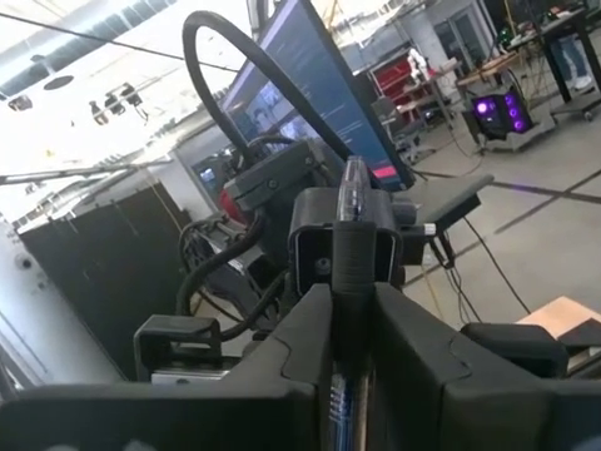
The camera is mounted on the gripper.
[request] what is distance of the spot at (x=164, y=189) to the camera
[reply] 14.5 feet
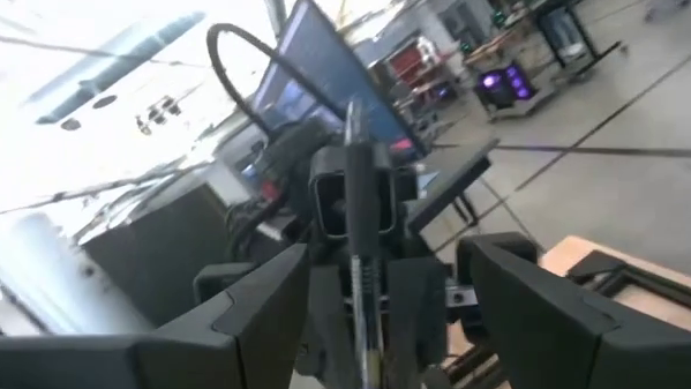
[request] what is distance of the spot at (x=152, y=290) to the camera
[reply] 11.9 feet
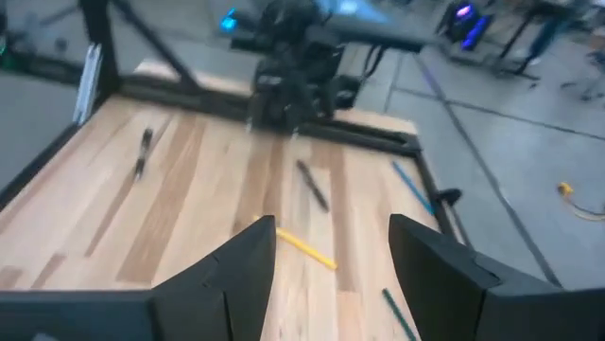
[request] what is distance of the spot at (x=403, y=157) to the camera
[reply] 2.5 feet
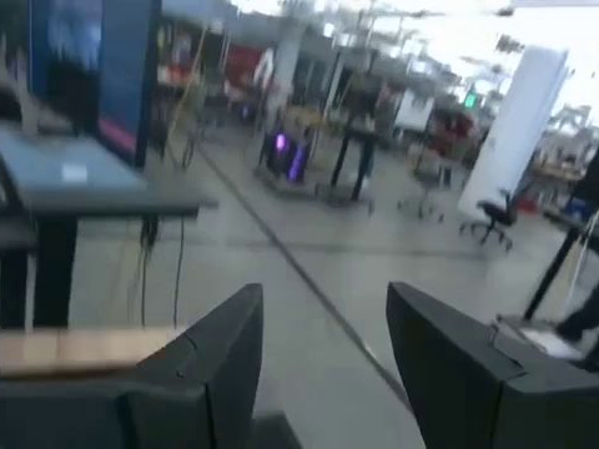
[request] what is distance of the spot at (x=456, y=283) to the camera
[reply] 12.1 feet
